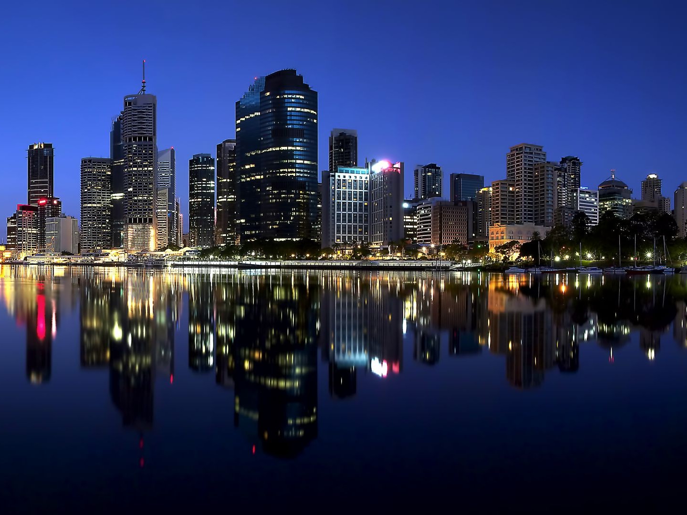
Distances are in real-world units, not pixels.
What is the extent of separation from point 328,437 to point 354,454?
36.1 inches

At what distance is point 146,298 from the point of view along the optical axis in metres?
39.9

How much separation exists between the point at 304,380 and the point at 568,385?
538 centimetres

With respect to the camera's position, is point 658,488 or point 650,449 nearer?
point 658,488

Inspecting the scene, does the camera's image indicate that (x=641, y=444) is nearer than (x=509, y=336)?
Yes

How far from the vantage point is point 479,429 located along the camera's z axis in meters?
10.1

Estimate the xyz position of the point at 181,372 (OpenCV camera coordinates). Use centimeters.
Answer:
(-369, 262, 1444)

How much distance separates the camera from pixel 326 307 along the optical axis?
107 ft

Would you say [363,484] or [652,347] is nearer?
[363,484]

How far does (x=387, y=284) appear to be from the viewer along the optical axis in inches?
2536

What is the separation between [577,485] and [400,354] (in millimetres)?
10045

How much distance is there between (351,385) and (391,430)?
3492mm

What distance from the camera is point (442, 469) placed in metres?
8.19

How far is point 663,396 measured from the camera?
12881 millimetres

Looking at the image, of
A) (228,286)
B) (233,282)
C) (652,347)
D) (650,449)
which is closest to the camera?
(650,449)

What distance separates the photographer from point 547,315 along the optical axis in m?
28.8

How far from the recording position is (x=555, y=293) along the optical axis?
47457 millimetres

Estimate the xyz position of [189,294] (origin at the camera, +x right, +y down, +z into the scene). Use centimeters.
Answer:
(-1073, 262, 4431)

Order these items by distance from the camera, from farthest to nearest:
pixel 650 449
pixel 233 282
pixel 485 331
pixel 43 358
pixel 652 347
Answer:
pixel 233 282 > pixel 485 331 > pixel 652 347 > pixel 43 358 > pixel 650 449

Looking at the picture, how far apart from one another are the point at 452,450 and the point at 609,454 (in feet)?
6.75

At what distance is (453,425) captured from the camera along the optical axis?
1031cm

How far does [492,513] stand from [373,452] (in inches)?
87.6

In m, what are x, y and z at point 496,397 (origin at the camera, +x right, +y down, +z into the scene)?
(2.81, 2.62, 12.39)
